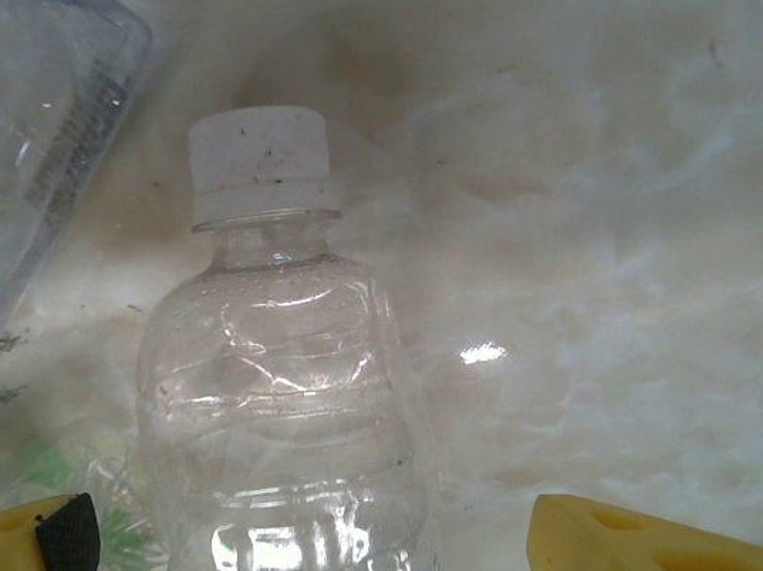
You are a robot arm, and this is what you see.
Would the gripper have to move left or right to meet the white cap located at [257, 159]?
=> left
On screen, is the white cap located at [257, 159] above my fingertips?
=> yes
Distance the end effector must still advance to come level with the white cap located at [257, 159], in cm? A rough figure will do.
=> 4 cm
